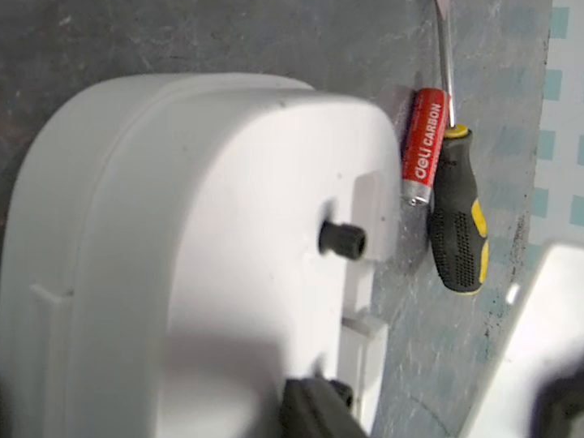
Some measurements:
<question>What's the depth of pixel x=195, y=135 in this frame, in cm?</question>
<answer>Approx. 8.2 cm</answer>
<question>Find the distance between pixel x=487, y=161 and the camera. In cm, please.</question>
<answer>Approx. 42.5 cm</answer>
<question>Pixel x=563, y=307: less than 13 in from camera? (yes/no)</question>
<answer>Yes</answer>
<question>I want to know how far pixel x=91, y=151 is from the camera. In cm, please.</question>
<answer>Approx. 8.5 cm</answer>
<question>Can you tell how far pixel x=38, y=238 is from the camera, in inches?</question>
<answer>Approx. 3.4 in</answer>
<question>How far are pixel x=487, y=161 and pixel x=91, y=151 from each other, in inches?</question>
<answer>Approx. 14.8 in</answer>
